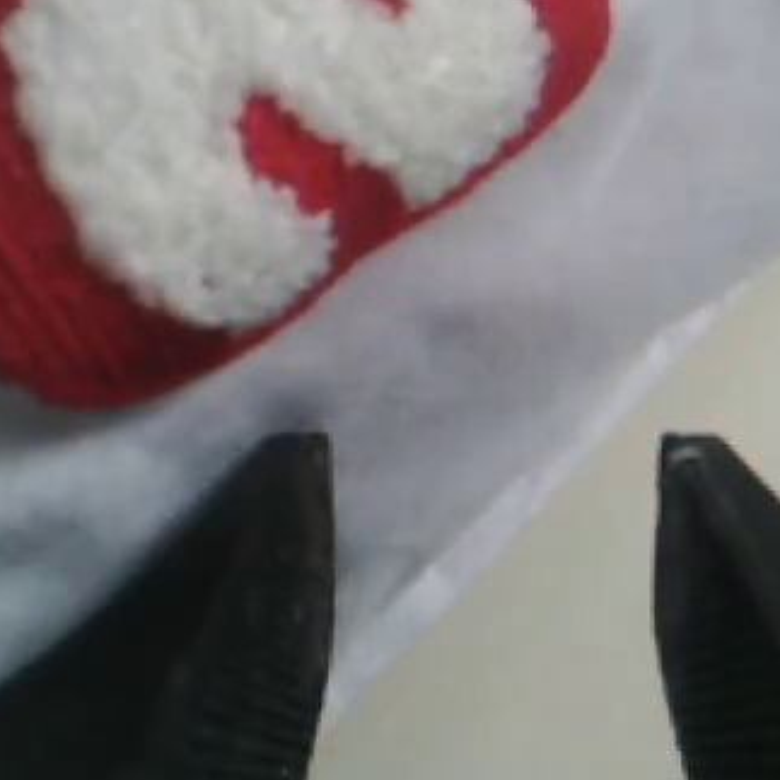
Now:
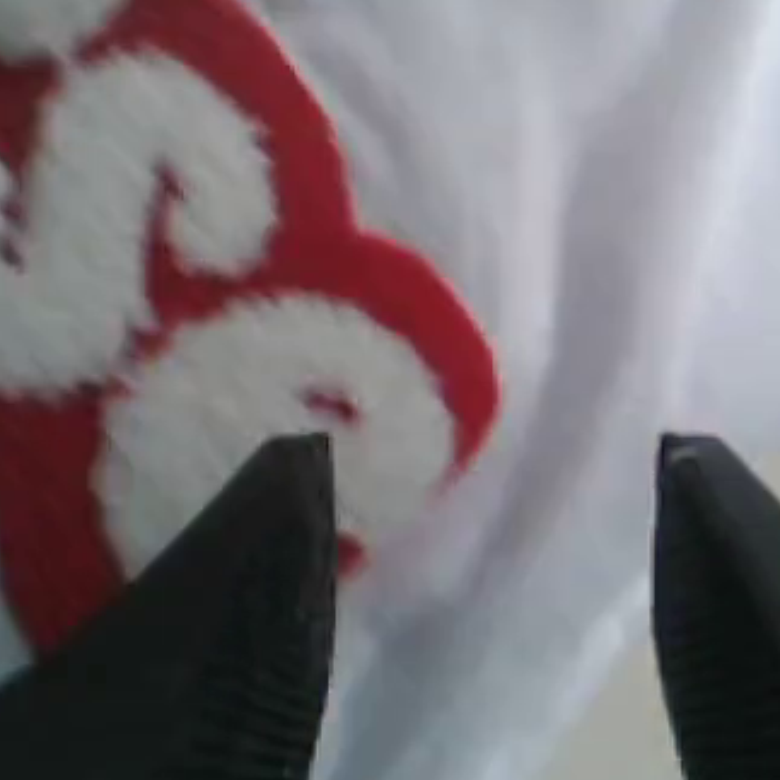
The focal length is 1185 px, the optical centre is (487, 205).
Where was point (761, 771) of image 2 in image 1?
on the gripper
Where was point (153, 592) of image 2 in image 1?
on the gripper
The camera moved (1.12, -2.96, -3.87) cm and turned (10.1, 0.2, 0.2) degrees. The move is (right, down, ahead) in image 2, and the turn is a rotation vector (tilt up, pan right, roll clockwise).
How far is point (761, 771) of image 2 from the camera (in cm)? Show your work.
Match in image 1: it moves with the camera, so can't triangulate
Depth ~ 8.3 cm
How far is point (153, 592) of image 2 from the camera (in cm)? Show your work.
Match in image 1: it moves with the camera, so can't triangulate
Depth ~ 8.5 cm
